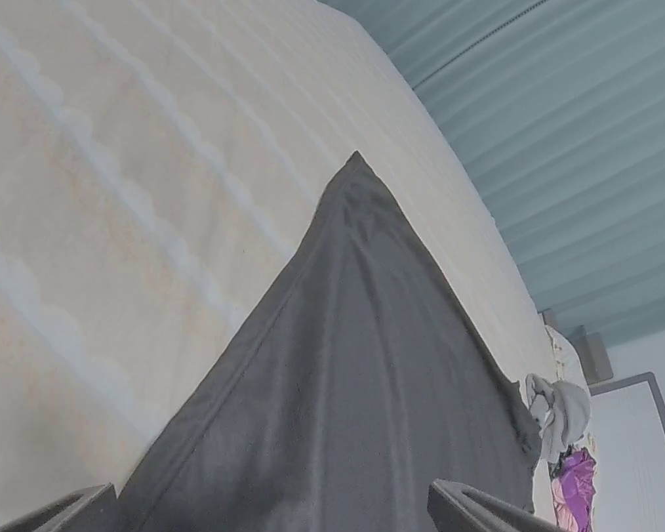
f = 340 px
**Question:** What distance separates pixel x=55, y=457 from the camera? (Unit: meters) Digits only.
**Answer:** 0.087

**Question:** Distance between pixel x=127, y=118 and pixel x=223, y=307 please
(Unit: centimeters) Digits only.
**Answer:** 13.3

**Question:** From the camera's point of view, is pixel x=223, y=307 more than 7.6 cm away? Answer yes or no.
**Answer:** Yes.

